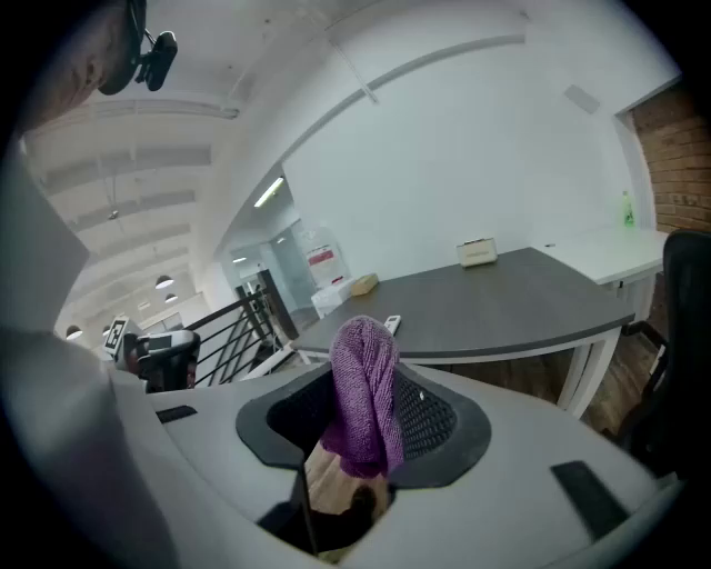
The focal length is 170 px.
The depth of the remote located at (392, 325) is 562 mm.
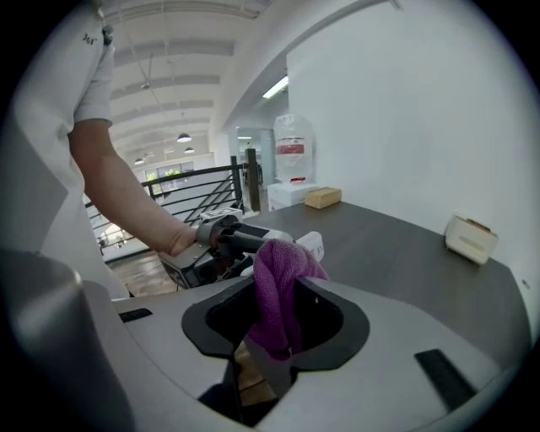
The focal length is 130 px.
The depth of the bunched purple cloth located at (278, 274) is 100 mm.
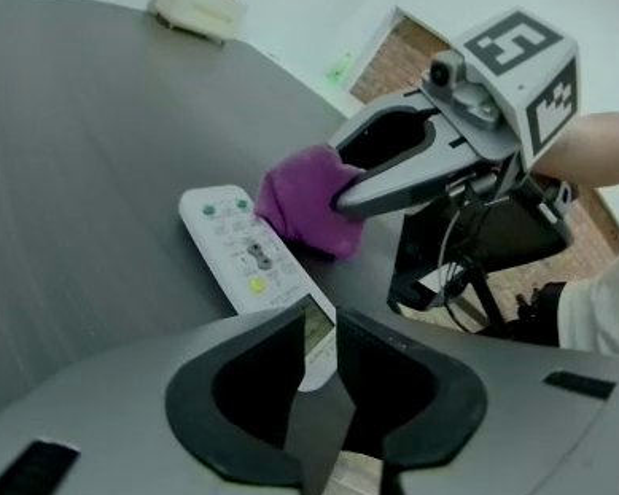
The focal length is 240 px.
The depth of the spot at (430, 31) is 1048 mm.
